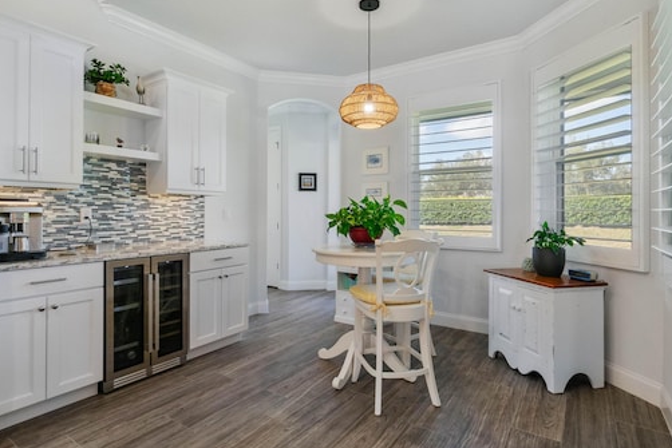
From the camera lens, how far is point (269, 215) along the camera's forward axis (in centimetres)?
603

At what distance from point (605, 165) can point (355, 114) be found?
1.84m

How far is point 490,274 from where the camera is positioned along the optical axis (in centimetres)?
318

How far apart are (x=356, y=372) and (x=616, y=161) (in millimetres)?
2323

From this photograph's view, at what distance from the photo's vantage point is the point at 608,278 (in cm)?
271

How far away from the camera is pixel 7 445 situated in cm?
195

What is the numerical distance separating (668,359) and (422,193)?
96.7 inches

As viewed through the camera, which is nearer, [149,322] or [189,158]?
[149,322]

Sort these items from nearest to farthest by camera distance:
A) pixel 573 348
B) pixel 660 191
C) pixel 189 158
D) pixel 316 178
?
1. pixel 660 191
2. pixel 573 348
3. pixel 189 158
4. pixel 316 178

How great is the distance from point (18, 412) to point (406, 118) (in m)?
4.00

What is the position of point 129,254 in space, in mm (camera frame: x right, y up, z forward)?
(-1396, -205, 2588)

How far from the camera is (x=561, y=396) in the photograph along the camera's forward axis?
2.50 metres

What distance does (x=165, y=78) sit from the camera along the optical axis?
10.1 ft

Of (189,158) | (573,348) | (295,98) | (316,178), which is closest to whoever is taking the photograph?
(573,348)

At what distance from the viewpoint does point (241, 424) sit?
2.17m

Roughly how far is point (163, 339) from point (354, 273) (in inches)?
77.8

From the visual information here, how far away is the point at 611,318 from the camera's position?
2689 millimetres

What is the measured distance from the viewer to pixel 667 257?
6.85 ft

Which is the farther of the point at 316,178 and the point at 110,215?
the point at 316,178

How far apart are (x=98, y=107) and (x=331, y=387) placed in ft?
8.73

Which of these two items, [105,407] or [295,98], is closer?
[105,407]

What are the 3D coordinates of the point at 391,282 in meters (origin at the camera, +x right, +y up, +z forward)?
(0.41, -0.43, 2.87)

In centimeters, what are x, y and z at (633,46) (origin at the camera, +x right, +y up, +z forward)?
(194, 116, 247)
